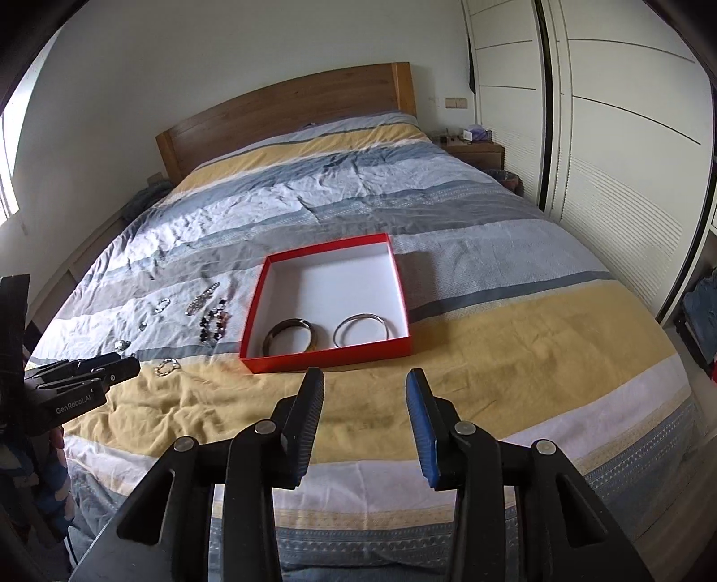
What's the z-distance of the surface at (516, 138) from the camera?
Somewhere near 49.1 inches.
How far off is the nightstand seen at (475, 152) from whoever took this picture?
I'd estimate 56.8 inches.
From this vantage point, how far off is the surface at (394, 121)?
Its depth is about 51.3 inches.
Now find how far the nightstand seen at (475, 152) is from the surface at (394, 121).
roughly 21.7 inches
